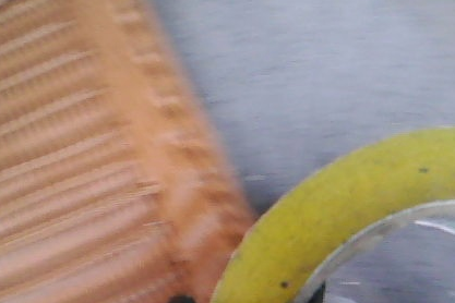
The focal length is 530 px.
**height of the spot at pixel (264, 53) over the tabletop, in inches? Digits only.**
0.0

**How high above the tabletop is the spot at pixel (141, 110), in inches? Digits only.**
0.9

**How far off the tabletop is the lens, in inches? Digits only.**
11.1

